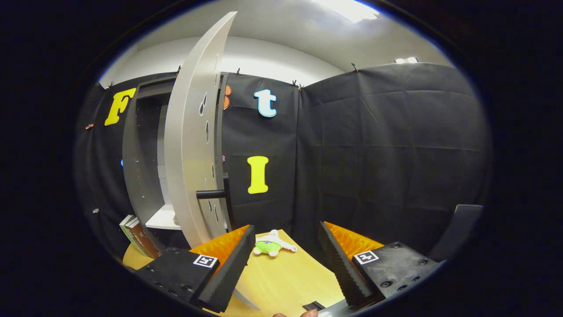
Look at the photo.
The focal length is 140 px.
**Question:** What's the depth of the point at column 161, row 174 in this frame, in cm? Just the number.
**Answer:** 54.1

